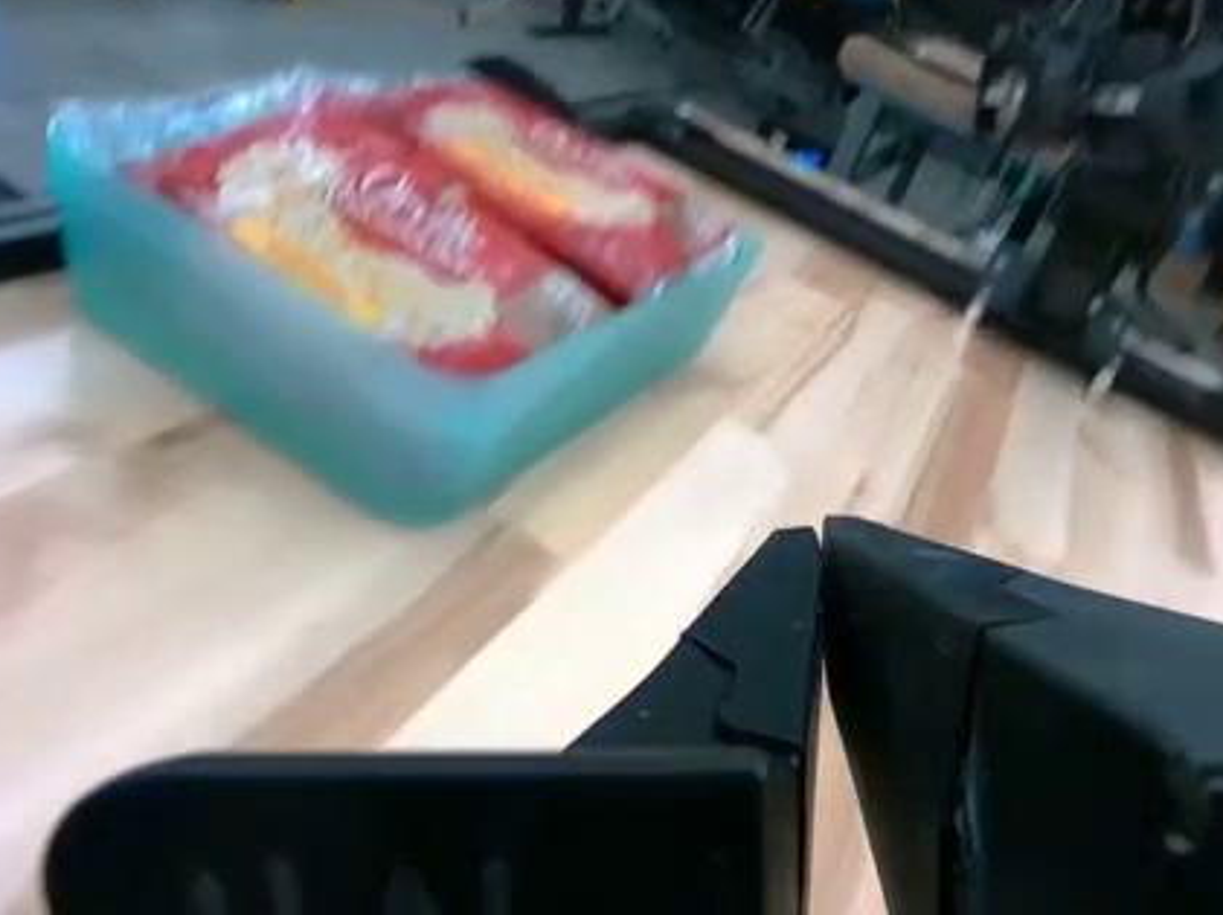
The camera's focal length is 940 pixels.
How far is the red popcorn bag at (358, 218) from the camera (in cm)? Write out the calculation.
Actual span ≈ 14.1 cm
Opposite edges: (234, 133), (544, 344)
Span in the image = √((544 - 234)² + (344 - 133)²) = 375 px
Depth = focal length × actual span / span in the image = 940 × 14.1 / 375 = 35.3 cm
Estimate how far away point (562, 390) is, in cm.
36.2
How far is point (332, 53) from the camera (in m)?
3.243
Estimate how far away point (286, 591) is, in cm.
27.7
